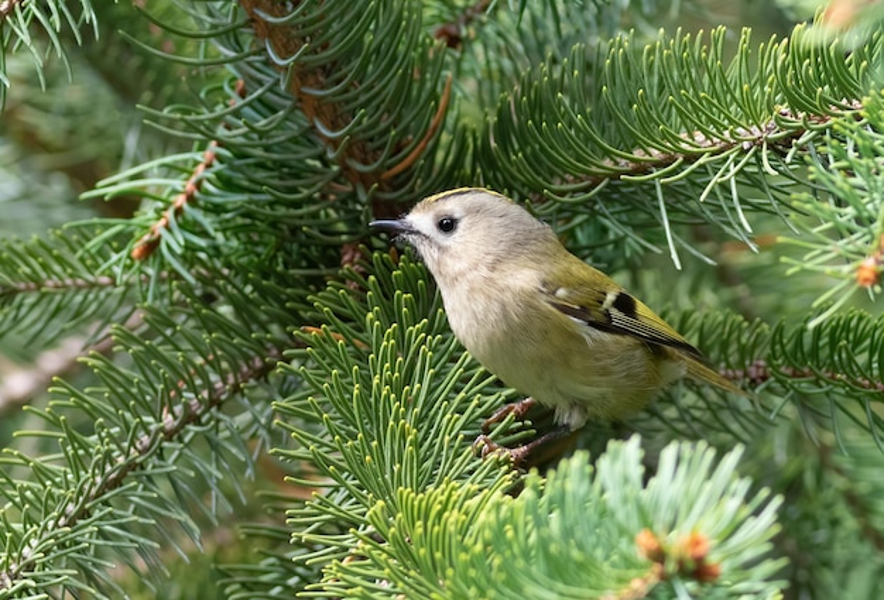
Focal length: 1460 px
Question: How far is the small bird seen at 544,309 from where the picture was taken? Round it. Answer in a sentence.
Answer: It's roughly 30 centimetres from the lens.

